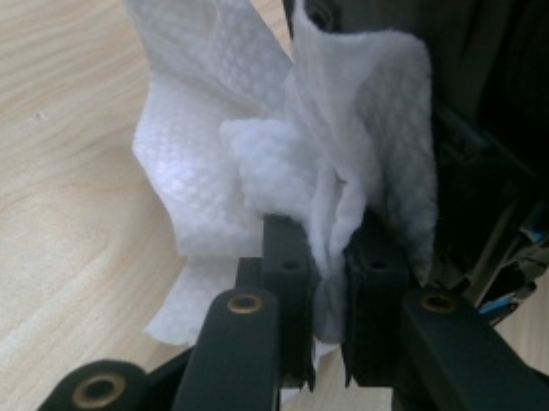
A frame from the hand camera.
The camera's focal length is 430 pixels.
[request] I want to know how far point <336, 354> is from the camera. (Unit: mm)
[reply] 151 mm, roughly.
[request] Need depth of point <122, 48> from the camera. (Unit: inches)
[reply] 7.3 in, roughly.
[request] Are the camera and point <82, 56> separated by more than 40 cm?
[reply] nope
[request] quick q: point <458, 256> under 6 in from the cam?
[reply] yep
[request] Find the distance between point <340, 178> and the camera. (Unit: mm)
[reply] About 94 mm from the camera.
